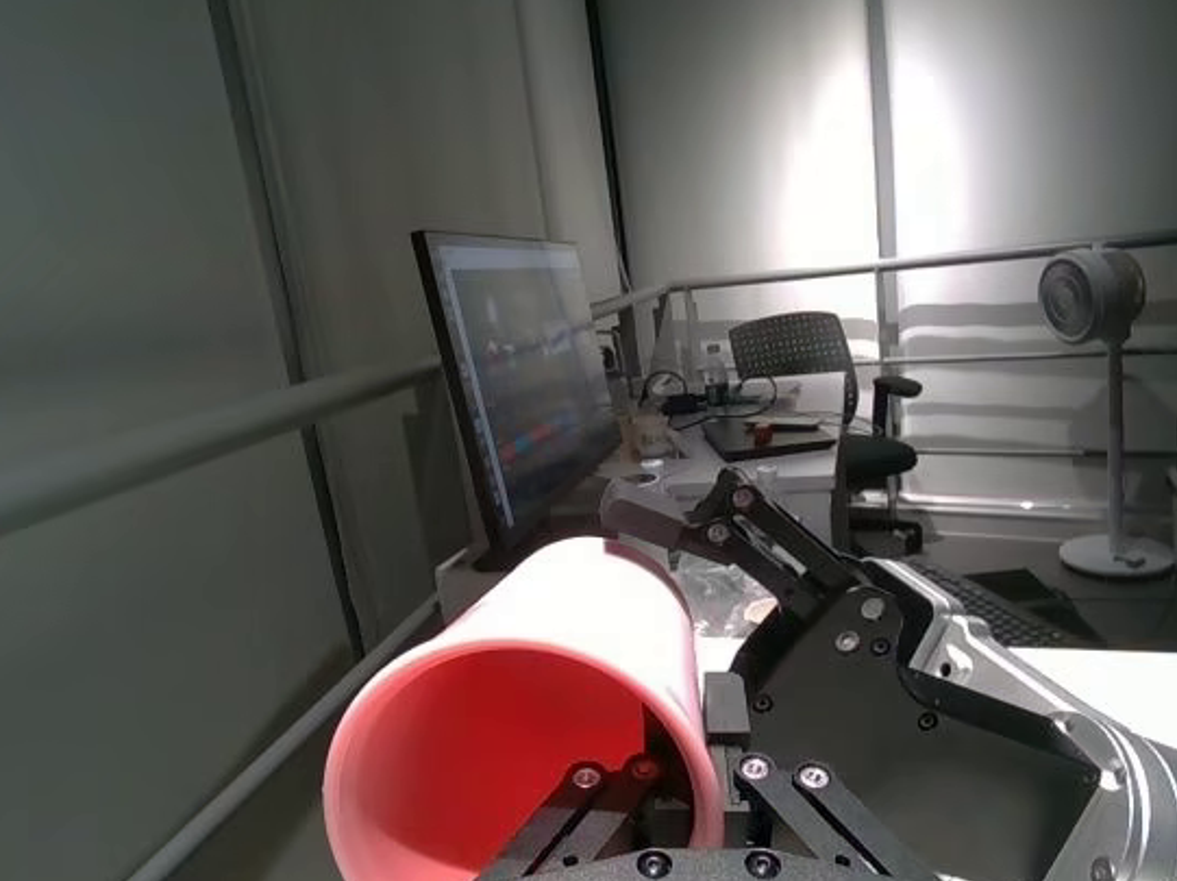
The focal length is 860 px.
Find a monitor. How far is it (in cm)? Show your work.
Position in the image: (508, 296)
Edges: (493, 238), (555, 498)
Span in the image = sqrt((555 - 493)^2 + (498 - 238)^2) = 267 px
True span ≈ 35.2 cm
Depth = focal length * true span / span in the image = 860 * 35.2 / 267 = 113.4 cm
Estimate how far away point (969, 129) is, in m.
2.741
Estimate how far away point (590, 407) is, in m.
1.480
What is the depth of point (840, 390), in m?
2.234
